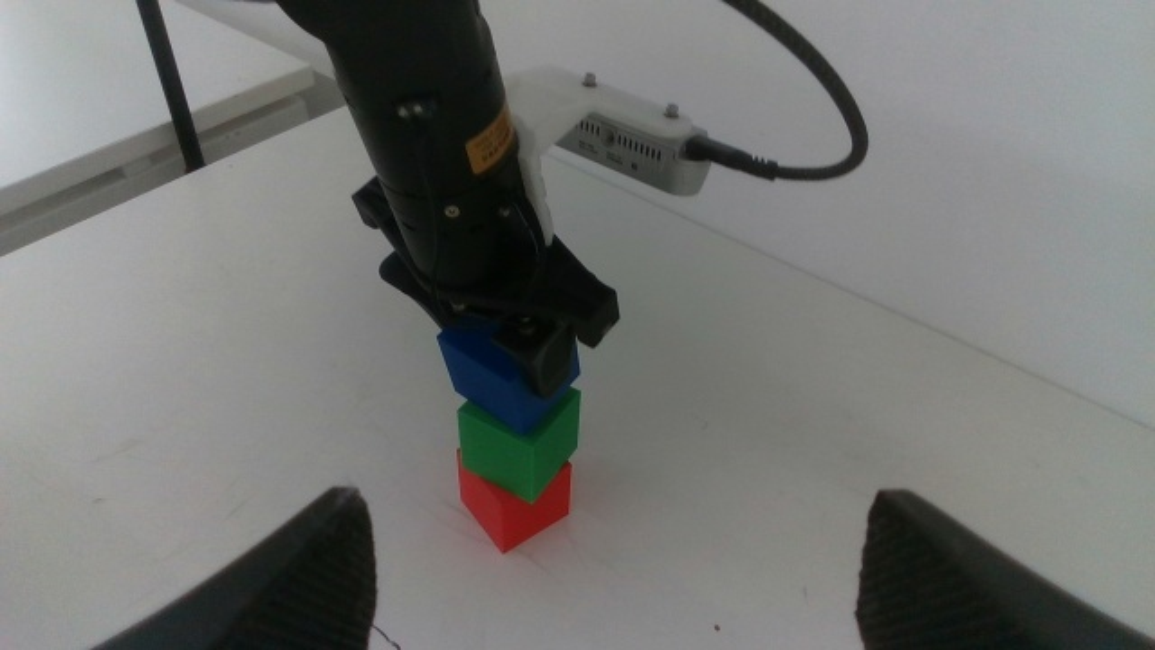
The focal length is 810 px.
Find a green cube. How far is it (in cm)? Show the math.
Location: (515, 459)
Edges: (462, 458), (576, 442)
Apparent span = sqrt((576 - 462)^2 + (458 - 442)^2) = 115 px
Physical span: about 6.6 cm
Depth = focal length * physical span / apparent span = 810 * 6.6 / 115 = 46.5 cm
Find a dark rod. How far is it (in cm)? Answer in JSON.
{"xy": [183, 114], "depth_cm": 80.9}
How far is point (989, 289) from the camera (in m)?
0.621
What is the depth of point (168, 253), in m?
0.687
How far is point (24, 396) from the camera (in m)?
0.567
